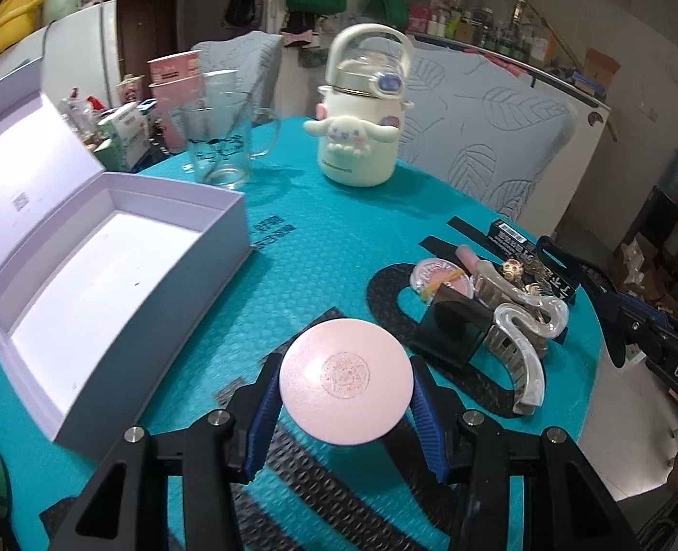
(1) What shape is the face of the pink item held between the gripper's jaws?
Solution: Round
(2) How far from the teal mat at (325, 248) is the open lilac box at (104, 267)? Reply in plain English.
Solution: The teal mat at (325, 248) lies at a distance from the open lilac box at (104, 267) of about 22.8 centimeters.
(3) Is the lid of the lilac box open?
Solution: Yes, it is open.
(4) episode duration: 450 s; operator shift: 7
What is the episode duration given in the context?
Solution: 450 s
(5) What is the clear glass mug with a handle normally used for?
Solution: It is normally used for holding drinks.
